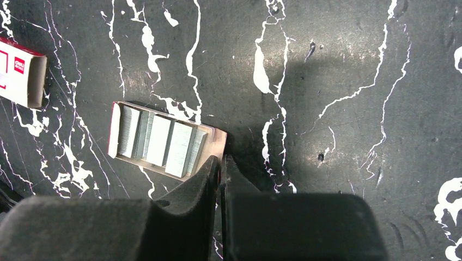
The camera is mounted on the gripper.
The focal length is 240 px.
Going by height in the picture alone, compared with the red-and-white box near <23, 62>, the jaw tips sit lower.
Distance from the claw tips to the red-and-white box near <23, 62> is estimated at 15.4 cm.
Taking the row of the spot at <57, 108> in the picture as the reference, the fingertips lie below it.
